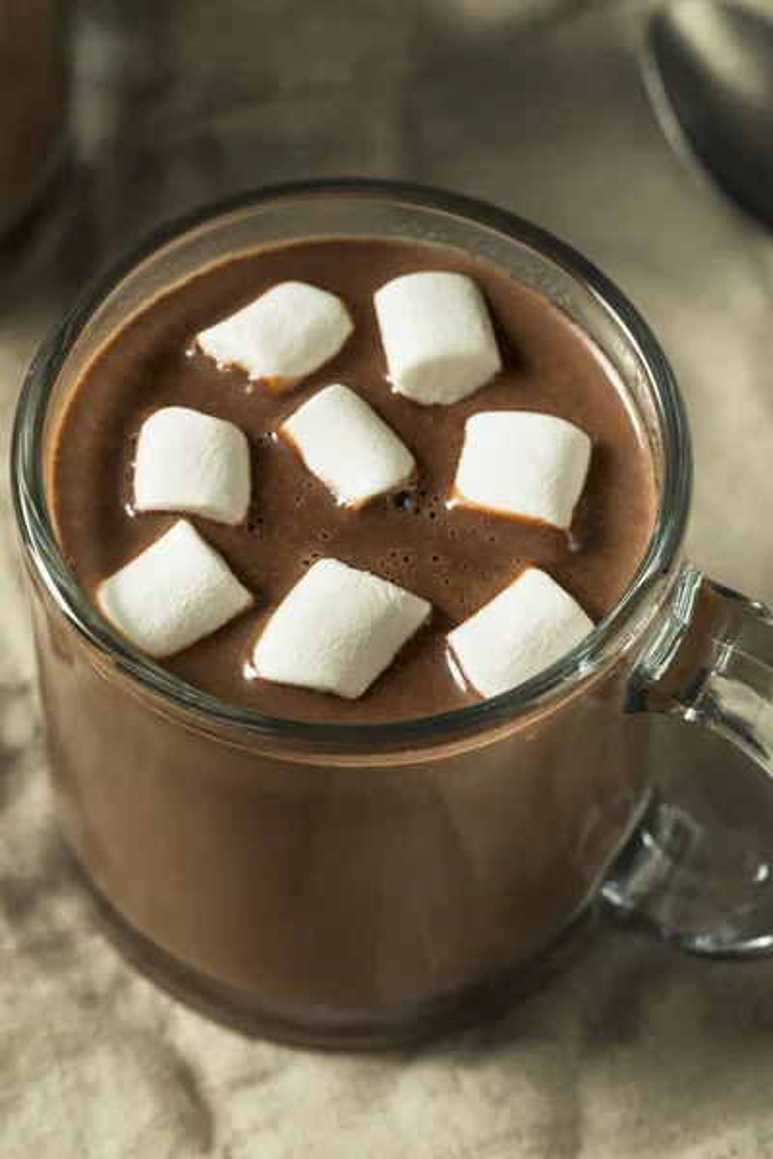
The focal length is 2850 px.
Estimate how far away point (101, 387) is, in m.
0.371
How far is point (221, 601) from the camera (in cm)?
34.7
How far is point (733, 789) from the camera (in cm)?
41.9
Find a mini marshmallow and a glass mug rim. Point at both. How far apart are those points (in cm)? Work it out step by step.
Mini marshmallow: at (337, 630), depth: about 34.4 cm
Glass mug rim: at (377, 731), depth: about 33.0 cm
Gap across the image: about 1.2 cm
Depth gap = 34.4 - 33.0 = 1.4 cm
Distance = sqrt(gap across the image^2 + depth gap^2) = sqrt(1.2^2 + 1.4^2) = 1.8 cm
